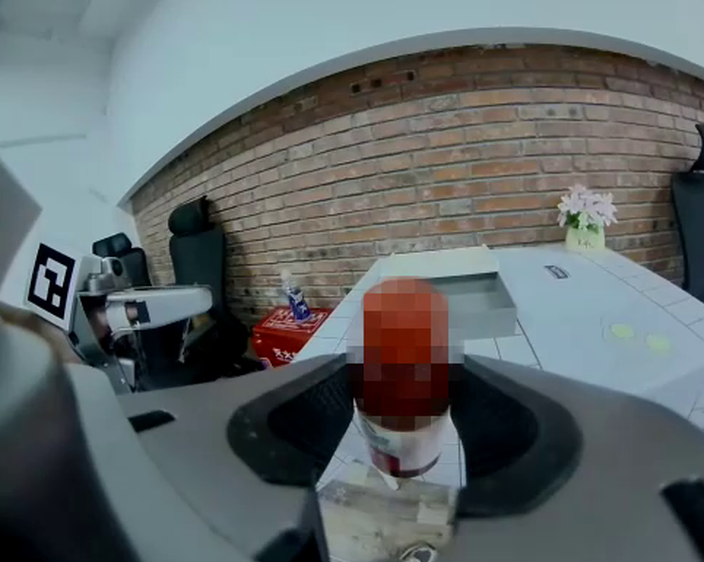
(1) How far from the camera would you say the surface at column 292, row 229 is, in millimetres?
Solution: 950 millimetres.
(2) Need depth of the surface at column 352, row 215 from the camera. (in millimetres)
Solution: 813 millimetres.
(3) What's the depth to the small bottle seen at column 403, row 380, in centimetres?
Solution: 8.8 centimetres.
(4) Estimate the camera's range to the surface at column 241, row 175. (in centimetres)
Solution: 95.5 centimetres.
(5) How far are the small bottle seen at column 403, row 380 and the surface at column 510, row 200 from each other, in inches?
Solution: 29.4 inches.
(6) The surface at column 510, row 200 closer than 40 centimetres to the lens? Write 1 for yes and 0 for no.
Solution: 0
